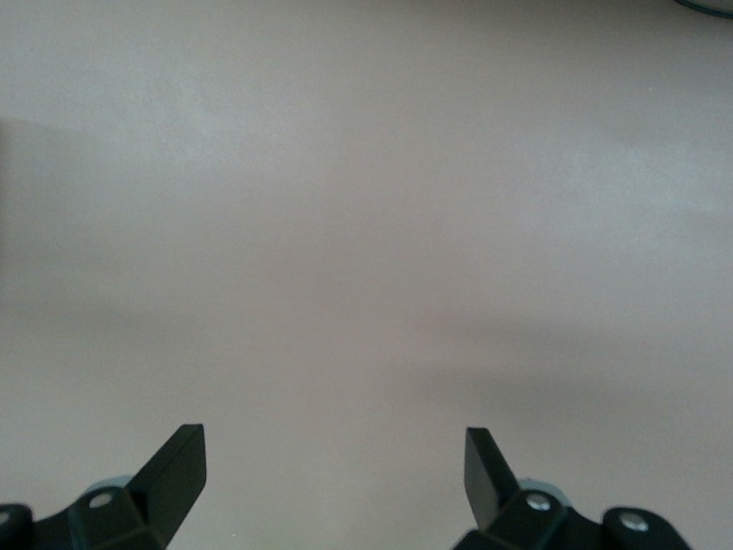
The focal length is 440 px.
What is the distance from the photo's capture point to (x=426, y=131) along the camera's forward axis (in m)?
0.542

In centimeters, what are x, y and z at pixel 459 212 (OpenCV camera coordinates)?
(11.3, -8.1, 55.6)

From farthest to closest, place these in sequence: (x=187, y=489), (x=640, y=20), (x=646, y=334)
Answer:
(x=646, y=334) → (x=640, y=20) → (x=187, y=489)

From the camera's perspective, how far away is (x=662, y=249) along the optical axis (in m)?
0.563

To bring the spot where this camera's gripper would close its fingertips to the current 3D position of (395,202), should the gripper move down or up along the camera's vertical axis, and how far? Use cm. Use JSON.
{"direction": "up", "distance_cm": 15.3}

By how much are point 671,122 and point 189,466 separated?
639mm

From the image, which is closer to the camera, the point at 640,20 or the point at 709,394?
the point at 640,20

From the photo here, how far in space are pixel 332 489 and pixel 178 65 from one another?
0.584m

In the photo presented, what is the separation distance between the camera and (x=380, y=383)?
589mm

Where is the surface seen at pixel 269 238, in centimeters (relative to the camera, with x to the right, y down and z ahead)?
(-12.6, -4.8, 56.1)

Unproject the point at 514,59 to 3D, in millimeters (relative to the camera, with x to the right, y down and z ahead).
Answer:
(175, -262, 529)

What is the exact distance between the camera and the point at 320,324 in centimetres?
57.7

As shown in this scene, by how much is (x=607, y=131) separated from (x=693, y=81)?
0.379 ft

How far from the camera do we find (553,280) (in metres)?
0.569

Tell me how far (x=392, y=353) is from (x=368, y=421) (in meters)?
0.100

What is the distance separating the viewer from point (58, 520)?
10.5cm

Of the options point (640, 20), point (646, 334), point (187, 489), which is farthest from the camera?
point (646, 334)

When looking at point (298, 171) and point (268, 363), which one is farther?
point (268, 363)

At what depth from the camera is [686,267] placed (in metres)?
0.566

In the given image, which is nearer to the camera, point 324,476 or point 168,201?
point 168,201

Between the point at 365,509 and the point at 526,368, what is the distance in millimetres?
296

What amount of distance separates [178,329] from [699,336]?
0.686 metres

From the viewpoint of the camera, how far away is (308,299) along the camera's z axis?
1.877 feet

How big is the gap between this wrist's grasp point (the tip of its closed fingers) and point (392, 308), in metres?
0.413

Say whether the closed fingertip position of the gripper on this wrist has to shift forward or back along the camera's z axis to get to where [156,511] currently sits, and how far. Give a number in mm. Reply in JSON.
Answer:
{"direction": "back", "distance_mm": 47}

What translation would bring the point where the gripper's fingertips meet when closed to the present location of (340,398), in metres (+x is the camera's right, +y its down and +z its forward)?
(-0.028, 0.102, 0.428)

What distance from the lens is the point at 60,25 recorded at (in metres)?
0.523
